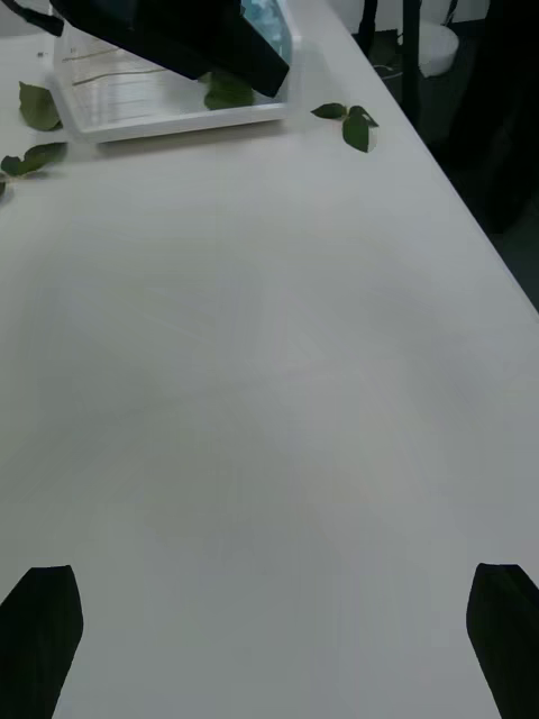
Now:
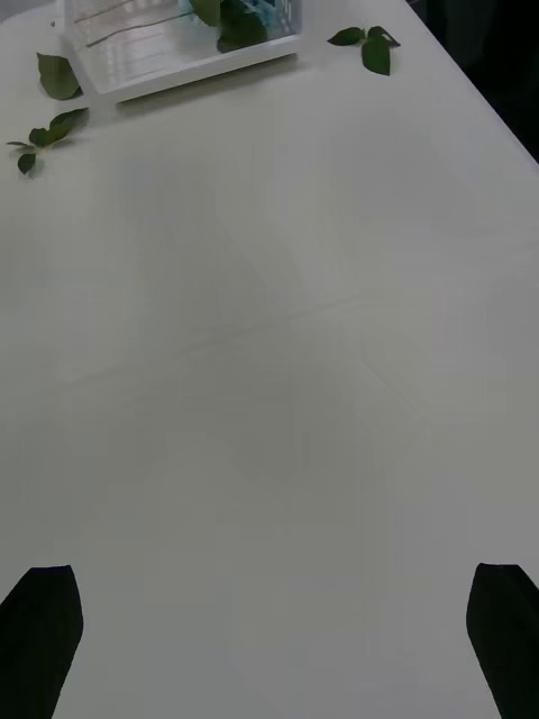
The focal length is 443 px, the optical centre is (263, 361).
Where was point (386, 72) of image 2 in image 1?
[365, 149]
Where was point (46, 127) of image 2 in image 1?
[21, 157]
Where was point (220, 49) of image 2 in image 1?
[207, 106]
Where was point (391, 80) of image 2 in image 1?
[370, 156]
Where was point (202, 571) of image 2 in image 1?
[146, 659]
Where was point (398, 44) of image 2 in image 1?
[376, 124]
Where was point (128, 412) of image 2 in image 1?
[79, 471]
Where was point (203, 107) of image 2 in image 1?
[186, 158]
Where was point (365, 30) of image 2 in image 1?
[347, 108]
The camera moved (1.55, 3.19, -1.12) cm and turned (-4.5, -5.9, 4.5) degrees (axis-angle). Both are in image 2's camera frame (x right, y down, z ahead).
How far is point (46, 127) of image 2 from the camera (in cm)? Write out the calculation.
In image 1: (21, 157)
Lens distortion: small
Without the rotation = (21, 157) rotated by (4.5, 5.9, -4.5) degrees = (54, 143)
Disparity in y = 143 − 127 = 16 px
Pixels from centre = 143 − 361 = -218 px
Depth = (focal length × move down − pixels from centre × move ahead) ÷ disparity = (443 × 3.19 − (-218) × (-1.12)) ÷ 16 = (1413.17 − 244.16) ÷ 16 = 1169.01 ÷ 16 = 73.1 cm
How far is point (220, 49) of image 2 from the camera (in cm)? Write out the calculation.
In image 1: (207, 106)
Lens distortion: small
Without the rotation = (207, 106) rotated by (4.5, 5.9, -4.5) degrees = (229, 64)
Disparity in y = 64 − 49 = 15 px
Pixels from centre = 64 − 361 = -297 px
Depth = (focal length × move down − pixels from centre × move ahead) ÷ disparity = (443 × 3.19 − (-297) × (-1.12)) ÷ 15 = (1413.17 − 332.64) ÷ 15 = 1080.53 ÷ 15 = 72.0 cm
